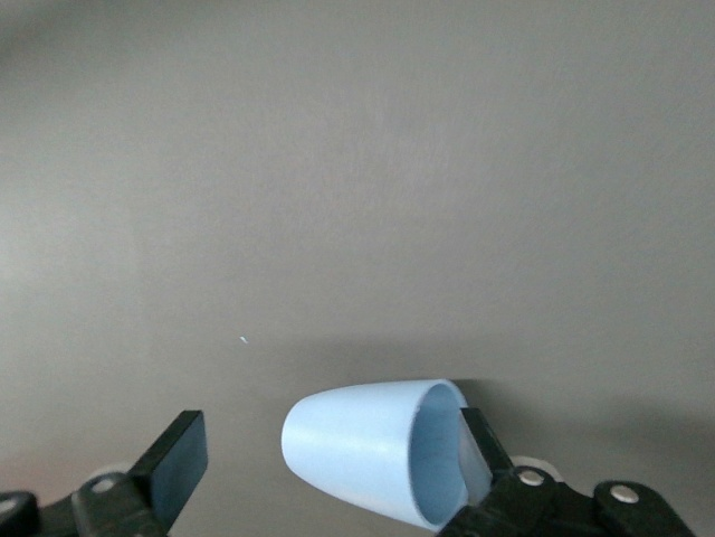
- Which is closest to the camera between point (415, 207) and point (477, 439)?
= point (477, 439)
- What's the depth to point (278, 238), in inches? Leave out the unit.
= 13.5
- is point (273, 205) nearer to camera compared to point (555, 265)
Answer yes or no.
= No.
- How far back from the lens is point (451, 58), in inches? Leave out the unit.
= 10.2
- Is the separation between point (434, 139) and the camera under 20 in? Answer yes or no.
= Yes.
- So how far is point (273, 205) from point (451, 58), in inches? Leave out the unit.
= 6.6
